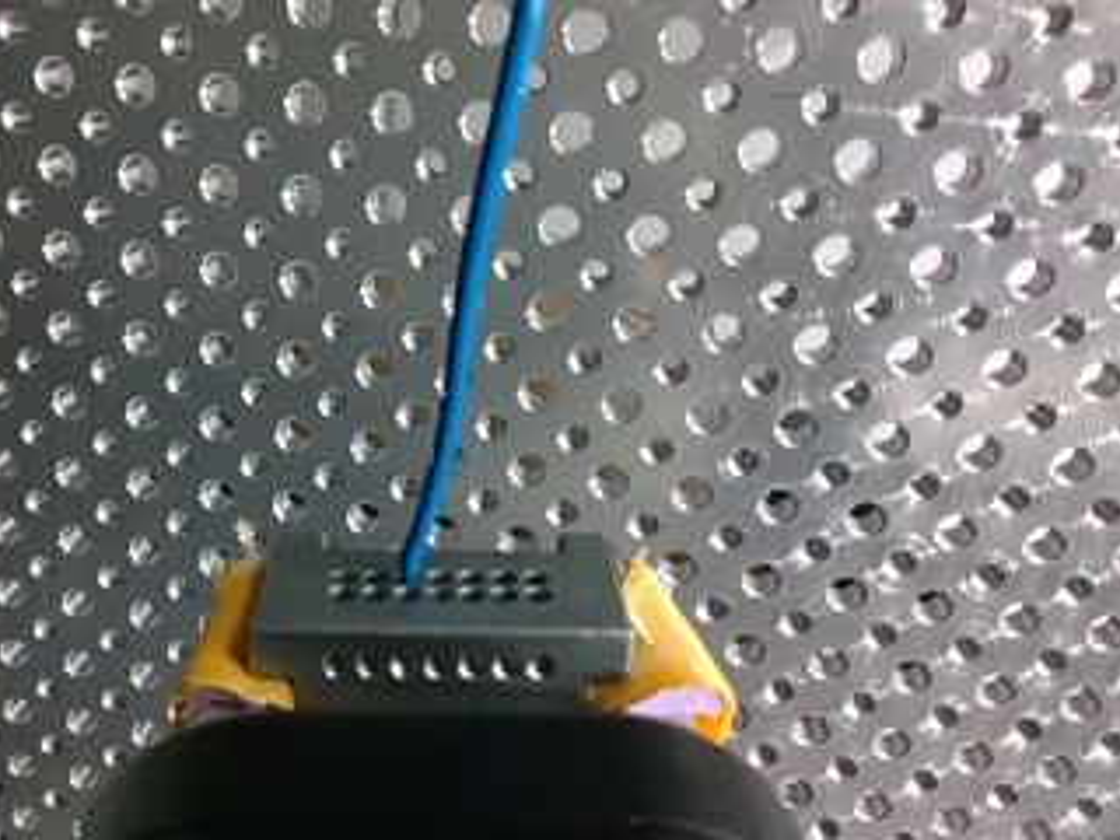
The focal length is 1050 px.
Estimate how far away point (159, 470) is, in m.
0.278
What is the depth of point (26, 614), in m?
0.302
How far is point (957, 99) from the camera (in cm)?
21.5
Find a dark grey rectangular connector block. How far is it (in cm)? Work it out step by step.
Pixel: (495, 638)
Edges: (253, 623), (628, 623)
Size in pixels = 628 − 253 = 375 px
Real size ≈ 4.1 cm
Distance from the camera = focal length × real size ÷ size in pixels = 1050 × 4.1 ÷ 375 = 11.5 cm
